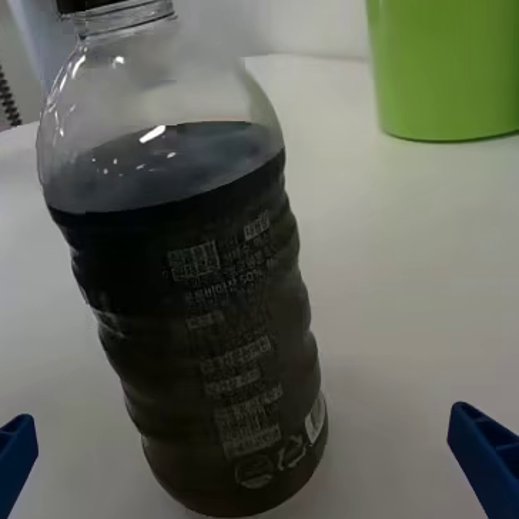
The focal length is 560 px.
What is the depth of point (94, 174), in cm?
13.4
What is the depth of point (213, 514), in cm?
18.9
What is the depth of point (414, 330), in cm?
25.9
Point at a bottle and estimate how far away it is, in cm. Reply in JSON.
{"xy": [167, 191], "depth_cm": 13.3}
